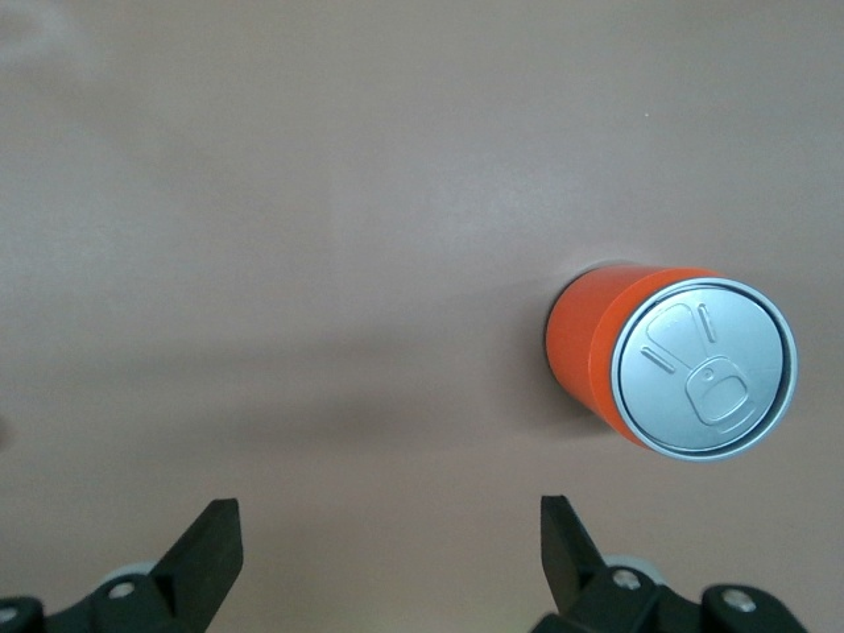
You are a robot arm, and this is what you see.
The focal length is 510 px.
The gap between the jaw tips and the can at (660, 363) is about 35.6 cm.
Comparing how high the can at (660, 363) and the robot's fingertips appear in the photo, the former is higher.
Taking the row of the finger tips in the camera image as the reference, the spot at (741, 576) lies below it.
